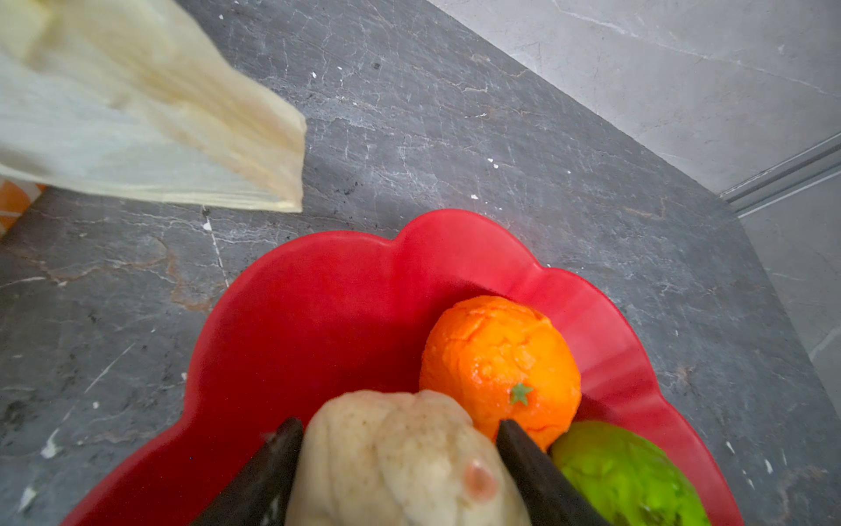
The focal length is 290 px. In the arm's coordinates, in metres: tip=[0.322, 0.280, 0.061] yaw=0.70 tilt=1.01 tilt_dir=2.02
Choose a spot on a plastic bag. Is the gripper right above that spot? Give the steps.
Plastic bag: pixel (136, 115)
Going straight down, the gripper lands at: (399, 431)
Gap right in the picture ≈ -0.077 m
Gap up in the picture ≈ 0.057 m
Picture right, in the arm's axes = (cos(yaw), sin(yaw)) = (cos(0.70), sin(0.70)) = (0.765, 0.644)
Picture up, in the arm's axes = (-sin(yaw), cos(yaw)) = (-0.644, 0.765)
Move = gap right * picture right + gap up * picture up = -0.077 * (0.765, 0.644) + 0.057 * (-0.644, 0.765) = (-0.096, -0.006) m
Target = tip + move = (0.322, 0.280) + (-0.096, -0.006) = (0.226, 0.274) m
Distance to move = sqrt((-0.096)^2 + (-0.006)^2) = 0.096 m
Lined up (within 0.02 m)? 0.096 >= 0.02, so no
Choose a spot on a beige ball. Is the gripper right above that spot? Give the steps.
Beige ball: pixel (390, 459)
Going straight down, the gripper lands at: (399, 431)
Gap right in the picture ≈ -0.013 m
Gap up in the picture ≈ -0.005 m
Picture right, in the arm's axes = (cos(yaw), sin(yaw)) = (cos(0.70), sin(0.70)) = (0.765, 0.644)
Picture up, in the arm's axes = (-sin(yaw), cos(yaw)) = (-0.644, 0.765)
Move = gap right * picture right + gap up * picture up = -0.013 * (0.765, 0.644) + (-0.005) * (-0.644, 0.765) = (-0.007, -0.012) m
Target = tip + move = (0.322, 0.280) + (-0.007, -0.012) = (0.315, 0.268) m
Distance to move = sqrt((-0.007)^2 + (-0.012)^2) = 0.014 m
Lined up (within 0.02 m)? 0.014 < 0.02, so yes
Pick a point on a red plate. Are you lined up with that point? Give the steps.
Red plate: pixel (340, 296)
Going straight down, the gripper lands at: (399, 431)
Gap right in the picture ≈ -0.020 m
Gap up in the picture ≈ 0.048 m
Picture right, in the arm's axes = (cos(yaw), sin(yaw)) = (cos(0.70), sin(0.70)) = (0.765, 0.644)
Picture up, in the arm's axes = (-sin(yaw), cos(yaw)) = (-0.644, 0.765)
Move = gap right * picture right + gap up * picture up = -0.020 * (0.765, 0.644) + 0.048 * (-0.644, 0.765) = (-0.046, 0.024) m
Target = tip + move = (0.322, 0.280) + (-0.046, 0.024) = (0.276, 0.304) m
Distance to move = sqrt((-0.046)^2 + 0.024^2) = 0.052 m
Lined up (within 0.02 m)? 0.052 >= 0.02, so no
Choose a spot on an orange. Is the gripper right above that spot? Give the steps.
Orange: pixel (496, 360)
Going straight down, the gripper lands at: (399, 431)
Gap right in the picture ≈ 0.039 m
Gap up in the picture ≈ 0.022 m
Picture right, in the arm's axes = (cos(yaw), sin(yaw)) = (cos(0.70), sin(0.70)) = (0.765, 0.644)
Picture up, in the arm's axes = (-sin(yaw), cos(yaw)) = (-0.644, 0.765)
Move = gap right * picture right + gap up * picture up = 0.039 * (0.765, 0.644) + 0.022 * (-0.644, 0.765) = (0.016, 0.042) m
Target = tip + move = (0.322, 0.280) + (0.016, 0.042) = (0.338, 0.322) m
Distance to move = sqrt(0.016^2 + 0.042^2) = 0.045 m
Lined up (within 0.02 m)? 0.045 >= 0.02, so no
